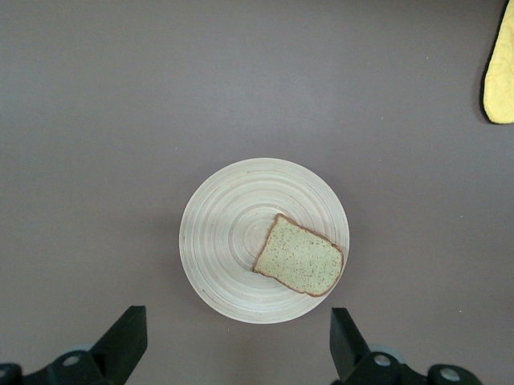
Q1. the bread, width
Measure in millimeters.
A1. Around 140 mm

Q2. Estimate how far from the lens the bread is. Measure in millimeters.
A2. Around 548 mm

Q3. How far is the bread seen at column 299, row 265 to the plate seen at column 216, row 241? Measure in millimeters.
A3. Around 154 mm

Q4. the depth at the plate? Measure in millimeters.
A4. Around 565 mm

